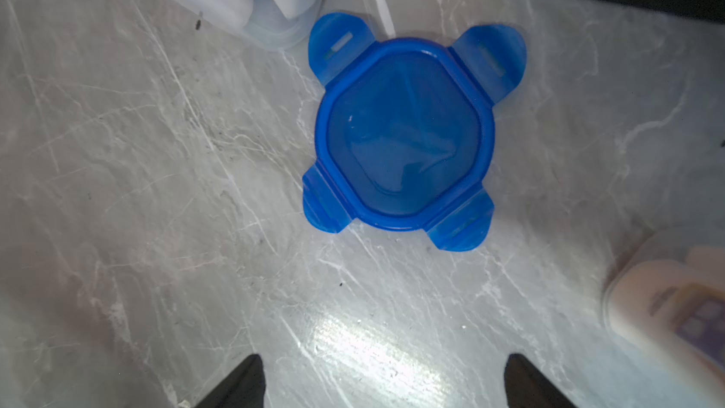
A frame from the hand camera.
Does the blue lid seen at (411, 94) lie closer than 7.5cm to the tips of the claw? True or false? false
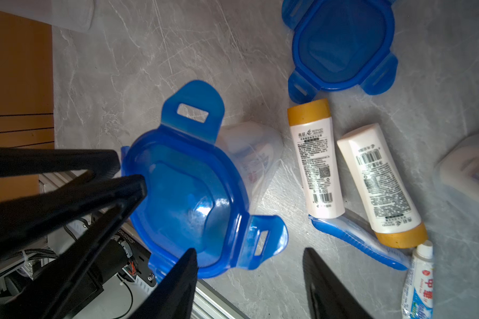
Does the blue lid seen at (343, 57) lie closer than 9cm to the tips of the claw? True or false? false
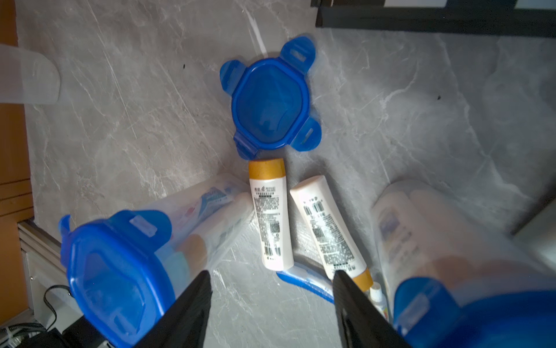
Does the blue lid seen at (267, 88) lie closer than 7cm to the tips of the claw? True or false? false
